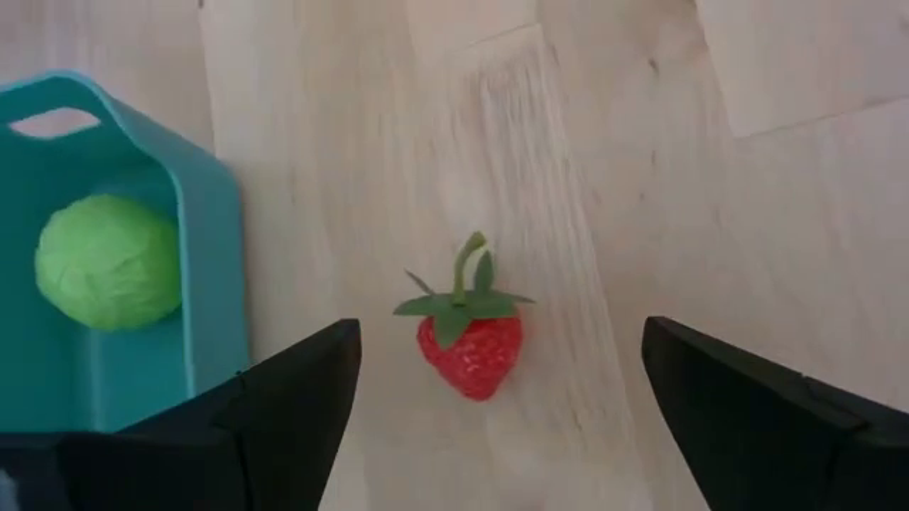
From the camera's view, a person staring at the tupperware near (x=213, y=270) hears 'look at the strawberry near (x=472, y=341)'. Which way do they turn, left or right?
=> right
Suppose the tupperware near (x=213, y=270) is dragged straight away from the strawberry near (x=472, y=341). Which way does it move in the camera's view, left or right?
=> left
